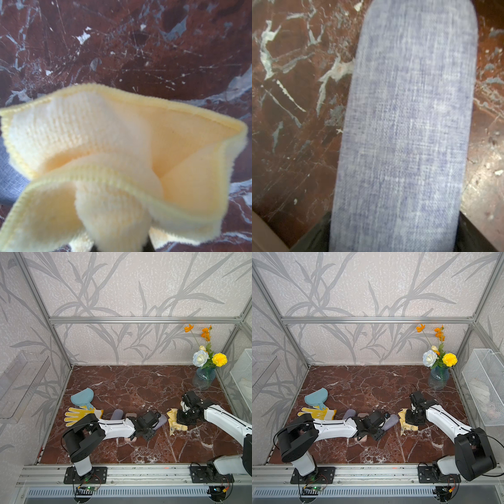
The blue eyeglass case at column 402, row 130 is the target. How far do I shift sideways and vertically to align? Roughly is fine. 0.00 meters to the right / 0.06 meters up.
